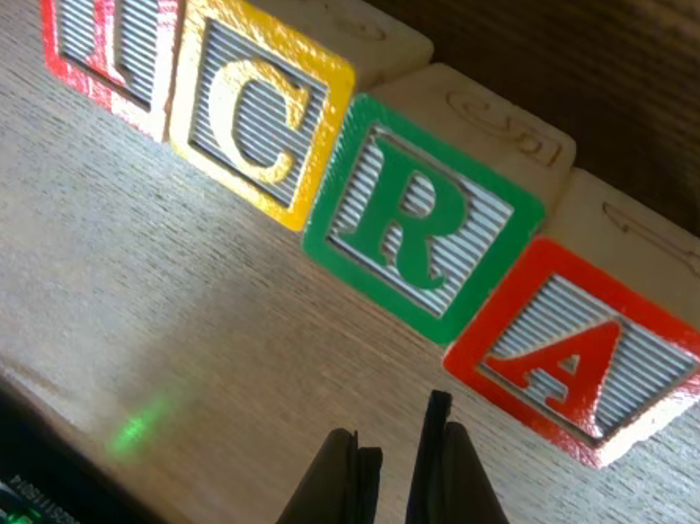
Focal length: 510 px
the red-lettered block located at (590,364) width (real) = 3.0 cm
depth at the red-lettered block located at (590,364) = 7.2 cm
